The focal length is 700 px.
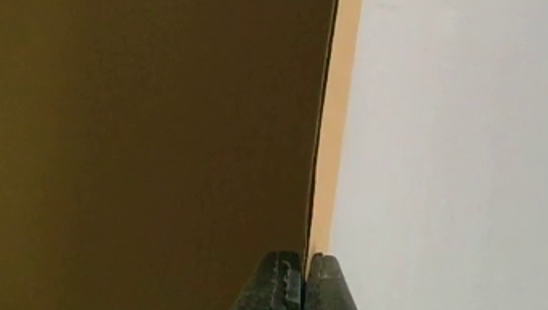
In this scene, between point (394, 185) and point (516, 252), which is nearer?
point (516, 252)

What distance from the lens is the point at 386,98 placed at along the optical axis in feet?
2.132

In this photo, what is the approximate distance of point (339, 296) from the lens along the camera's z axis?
11.1 cm

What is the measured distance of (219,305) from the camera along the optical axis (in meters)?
0.193

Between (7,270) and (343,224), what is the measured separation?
490mm

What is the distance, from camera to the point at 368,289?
67.1cm

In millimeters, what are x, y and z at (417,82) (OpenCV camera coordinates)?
(132, -66, 636)

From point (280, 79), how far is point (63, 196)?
0.238 ft

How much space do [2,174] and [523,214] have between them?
49.2cm

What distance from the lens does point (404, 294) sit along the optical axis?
65.6cm

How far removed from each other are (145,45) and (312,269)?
10.5cm

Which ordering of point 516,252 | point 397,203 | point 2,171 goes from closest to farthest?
point 2,171, point 516,252, point 397,203

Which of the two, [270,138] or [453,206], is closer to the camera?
[270,138]

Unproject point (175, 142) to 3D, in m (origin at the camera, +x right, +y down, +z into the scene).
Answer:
(-0.027, -0.004, 0.202)

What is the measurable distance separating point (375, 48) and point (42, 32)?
18.45 inches

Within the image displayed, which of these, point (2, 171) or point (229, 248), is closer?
point (229, 248)

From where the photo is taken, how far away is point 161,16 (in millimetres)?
208

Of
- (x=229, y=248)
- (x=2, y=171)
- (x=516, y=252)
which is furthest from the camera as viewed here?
(x=516, y=252)

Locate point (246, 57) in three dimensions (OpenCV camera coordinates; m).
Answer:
(-0.007, -0.027, 0.199)

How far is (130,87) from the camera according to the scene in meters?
0.208

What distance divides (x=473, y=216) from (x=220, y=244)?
47.0cm

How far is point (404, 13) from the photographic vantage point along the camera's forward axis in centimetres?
63.7

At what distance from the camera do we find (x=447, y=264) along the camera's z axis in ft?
2.081
